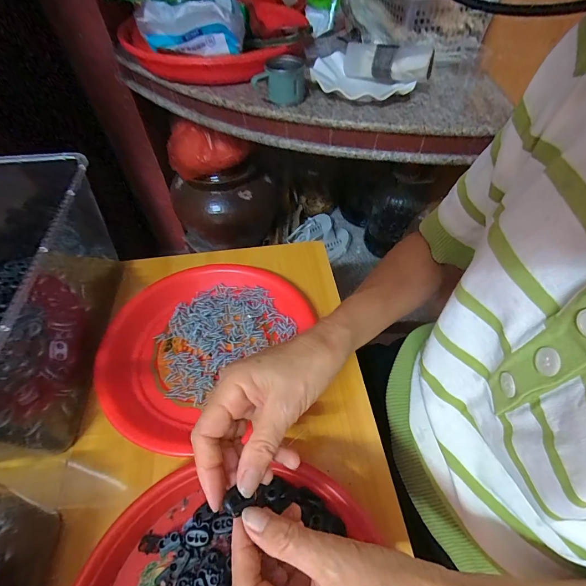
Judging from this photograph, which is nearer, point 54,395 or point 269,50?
point 54,395

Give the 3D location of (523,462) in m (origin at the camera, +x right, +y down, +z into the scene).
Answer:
(0.161, 0.119, 0.216)

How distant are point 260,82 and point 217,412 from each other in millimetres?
539

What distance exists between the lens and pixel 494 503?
0.889ft

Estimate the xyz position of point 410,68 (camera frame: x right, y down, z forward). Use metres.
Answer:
(0.194, -0.365, 0.559)

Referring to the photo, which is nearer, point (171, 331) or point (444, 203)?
point (444, 203)

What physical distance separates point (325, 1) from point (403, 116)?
15.37 inches

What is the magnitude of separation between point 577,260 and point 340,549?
211 mm

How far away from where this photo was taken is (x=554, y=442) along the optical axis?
0.604ft

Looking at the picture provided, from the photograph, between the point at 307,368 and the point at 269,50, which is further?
the point at 269,50

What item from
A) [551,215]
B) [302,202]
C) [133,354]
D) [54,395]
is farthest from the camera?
[302,202]

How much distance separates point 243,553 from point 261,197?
3.042 ft

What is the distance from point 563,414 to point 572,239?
0.100 meters

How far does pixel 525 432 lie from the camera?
21.0 cm

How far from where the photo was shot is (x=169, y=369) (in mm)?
368

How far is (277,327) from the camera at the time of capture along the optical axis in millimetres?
399

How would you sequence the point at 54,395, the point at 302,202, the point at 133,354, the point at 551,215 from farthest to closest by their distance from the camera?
the point at 302,202
the point at 133,354
the point at 54,395
the point at 551,215

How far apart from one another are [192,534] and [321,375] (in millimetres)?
180

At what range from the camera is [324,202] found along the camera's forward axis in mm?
1139

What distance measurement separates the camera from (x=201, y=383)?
0.354 metres

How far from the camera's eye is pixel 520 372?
0.698 ft

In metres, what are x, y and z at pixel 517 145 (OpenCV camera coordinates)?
(0.165, -0.107, 0.242)

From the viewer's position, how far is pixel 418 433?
319mm
